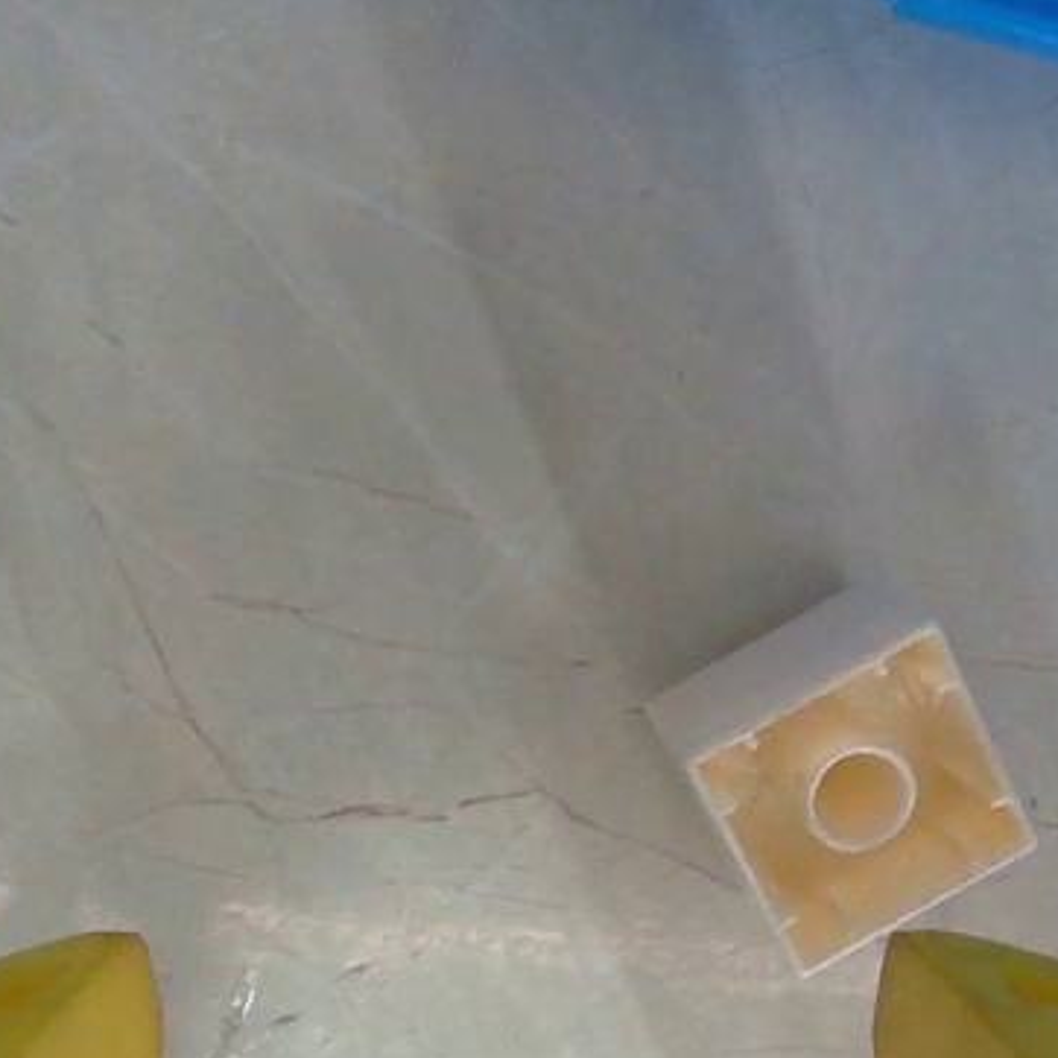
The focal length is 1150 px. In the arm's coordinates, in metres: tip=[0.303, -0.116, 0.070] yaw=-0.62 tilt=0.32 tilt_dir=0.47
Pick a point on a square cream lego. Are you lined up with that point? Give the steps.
Square cream lego: at (840, 778)
Spot straight below the gripper: (447, 772)
Error right in the image ≈ 0.042 m
Error up in the image ≈ 0.004 m
Image right, in the arm's axes = (cos(yaw), sin(yaw)) = (cos(-0.62), sin(-0.62)) = (0.814, -0.581)
Image up, in the arm's axes = (-sin(yaw), cos(yaw)) = (0.581, 0.814)
Move = error right × image right + error up × image up = 0.042 × (0.814, -0.581) + 0.004 × (0.581, 0.814) = (0.037, -0.021) m
Goal = tip + move = (0.303, -0.116) + (0.037, -0.021) = (0.340, -0.137) m
Distance to move = √(0.037² + (-0.021)²) = 0.043 m
Lined up (within 0.02 m)? 0.043 ≥ 0.02, so no
